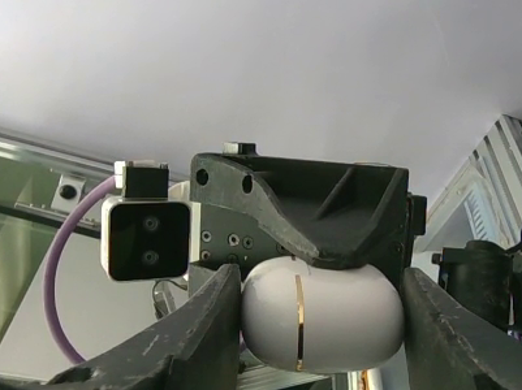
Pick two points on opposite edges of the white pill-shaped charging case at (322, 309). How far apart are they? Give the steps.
Real size: about 2.6 cm
Opposite edges: (322, 269), (322, 372)
Size in pixels = 372 - 269 = 103 px
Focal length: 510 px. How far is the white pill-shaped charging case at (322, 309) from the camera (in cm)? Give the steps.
Distance = focal length * real size / size in pixels = 510 * 2.6 / 103 = 12.9 cm
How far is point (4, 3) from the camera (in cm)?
62.7
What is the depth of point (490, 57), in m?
0.680
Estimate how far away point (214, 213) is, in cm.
24.7
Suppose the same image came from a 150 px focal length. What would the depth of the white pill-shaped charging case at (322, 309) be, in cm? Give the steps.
Distance = focal length * real size / size in pixels = 150 * 2.6 / 103 = 3.8 cm
